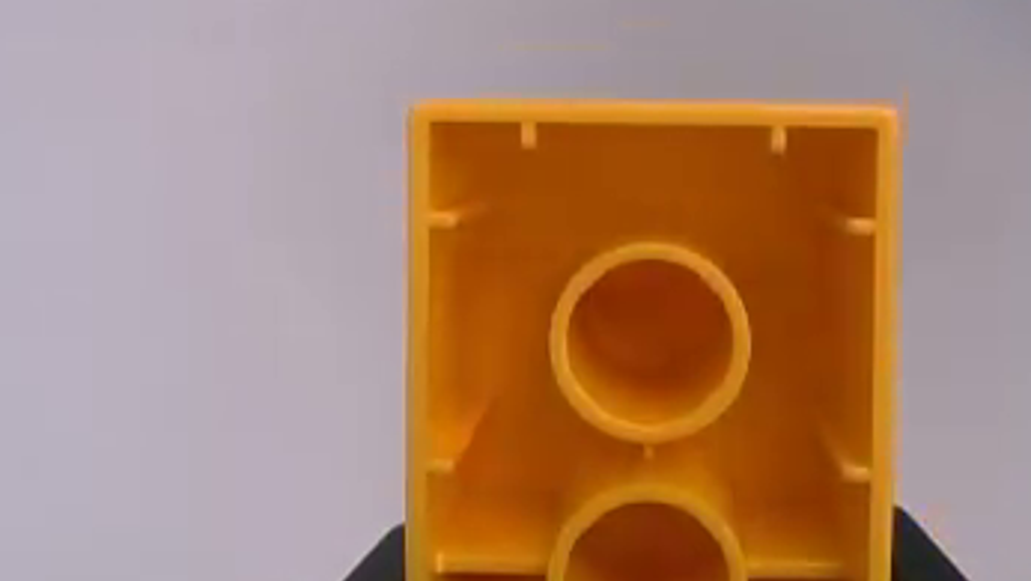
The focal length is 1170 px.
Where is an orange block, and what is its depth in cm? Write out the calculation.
Position in the image: (657, 472)
Endpoints: (406, 481), (892, 481)
Span in pixels = 892 − 406 = 486 px
Physical span ≈ 3.4 cm
Depth = focal length × physical span / span in pixels = 1170 × 3.4 / 486 = 8.2 cm
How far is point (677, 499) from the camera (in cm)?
8.2
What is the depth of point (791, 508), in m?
0.09
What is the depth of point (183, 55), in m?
0.35
